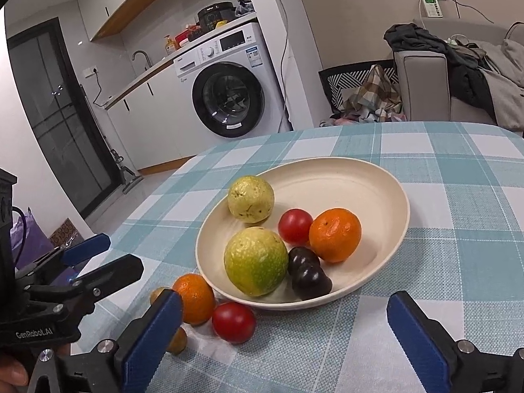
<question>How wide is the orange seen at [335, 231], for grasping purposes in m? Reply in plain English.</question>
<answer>My estimate is 0.039m.</answer>
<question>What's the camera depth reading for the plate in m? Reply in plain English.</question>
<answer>Approximately 0.279m.</answer>
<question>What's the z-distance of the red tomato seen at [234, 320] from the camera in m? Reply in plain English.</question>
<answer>Close to 0.151m.</answer>
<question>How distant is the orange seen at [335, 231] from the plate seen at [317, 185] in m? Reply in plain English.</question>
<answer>About 0.119m apart.</answer>
